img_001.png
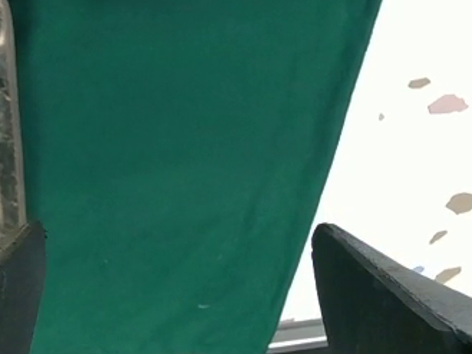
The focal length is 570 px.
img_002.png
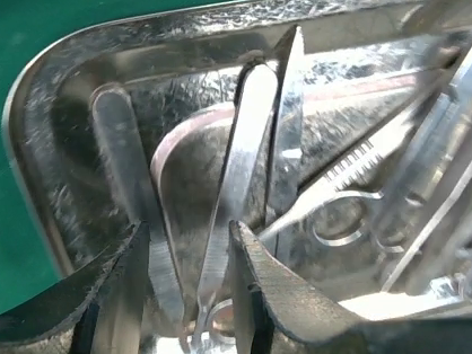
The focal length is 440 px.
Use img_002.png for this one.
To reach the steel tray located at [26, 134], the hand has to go left.
